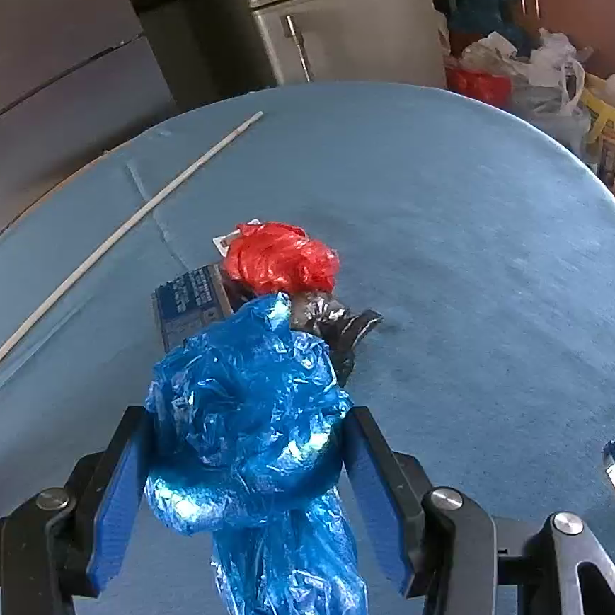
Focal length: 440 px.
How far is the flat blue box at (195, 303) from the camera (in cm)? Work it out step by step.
Real span: about 5.5 cm
Opposite edges: (157, 322), (226, 288)
Span in the image = sqrt((226 - 157)^2 + (322 - 288)^2) = 77 px
Depth = focal length * real span / span in the image = 440 * 5.5 / 77 = 31.4 cm
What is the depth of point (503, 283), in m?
0.27
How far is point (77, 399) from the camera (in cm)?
33.1
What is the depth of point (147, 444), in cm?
10.3
